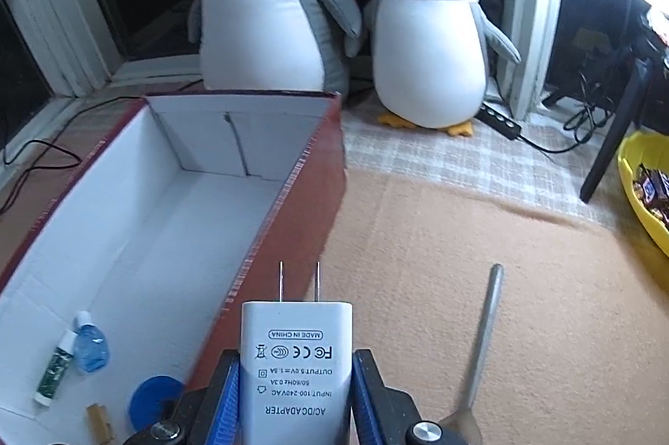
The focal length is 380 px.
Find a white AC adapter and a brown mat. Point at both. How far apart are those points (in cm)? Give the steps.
White AC adapter: at (295, 376), depth ≈ 10.8 cm
Brown mat: at (506, 328), depth ≈ 24.1 cm
Offset across the image ≈ 15.5 cm
Depth offset = 24.1 − 10.8 = 13.3 cm
Distance = √(offset across the image² + depth offset²) = √(15.5² + 13.3²) = 20.4 cm
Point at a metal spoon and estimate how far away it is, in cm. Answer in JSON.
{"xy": [478, 346], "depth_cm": 23.8}
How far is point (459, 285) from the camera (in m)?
0.267
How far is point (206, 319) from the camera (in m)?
0.284
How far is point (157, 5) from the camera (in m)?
0.472
